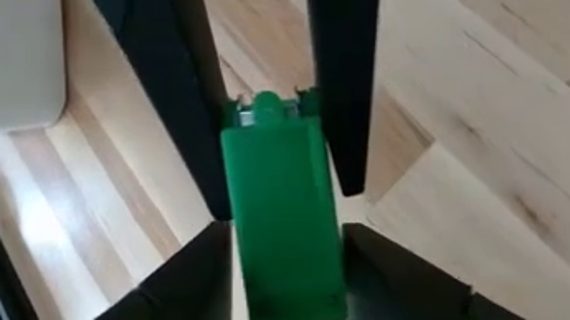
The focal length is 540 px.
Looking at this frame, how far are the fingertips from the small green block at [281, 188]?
I'd put it at 29 mm.
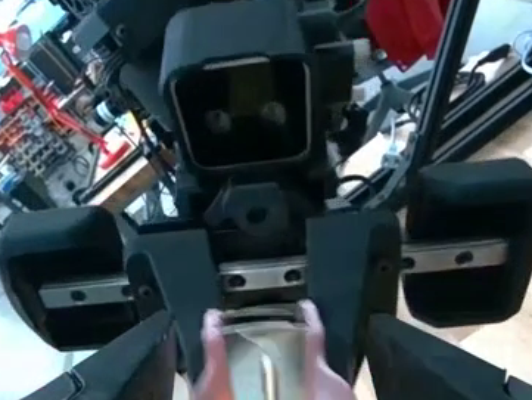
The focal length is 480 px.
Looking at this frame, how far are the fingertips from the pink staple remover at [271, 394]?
I'd put it at 18 mm.
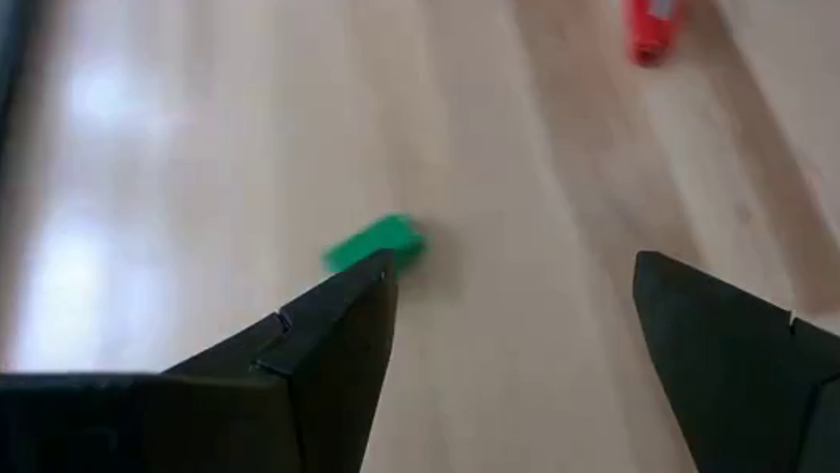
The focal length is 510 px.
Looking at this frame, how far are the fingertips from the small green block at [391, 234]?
I'd put it at 109 mm.
